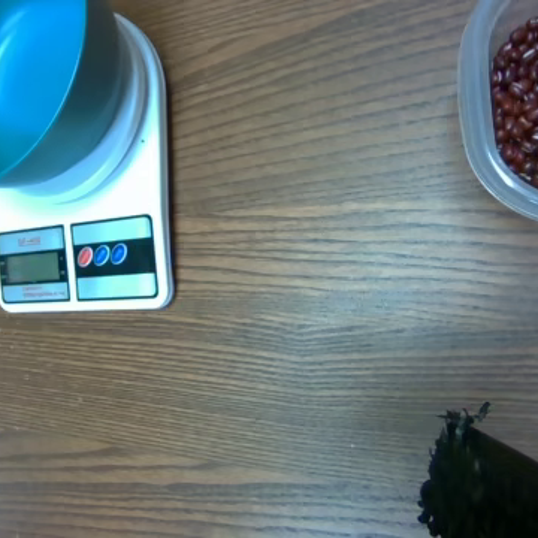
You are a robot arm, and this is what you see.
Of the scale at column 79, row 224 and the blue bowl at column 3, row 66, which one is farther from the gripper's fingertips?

the blue bowl

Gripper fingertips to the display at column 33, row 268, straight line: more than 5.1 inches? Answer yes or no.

yes

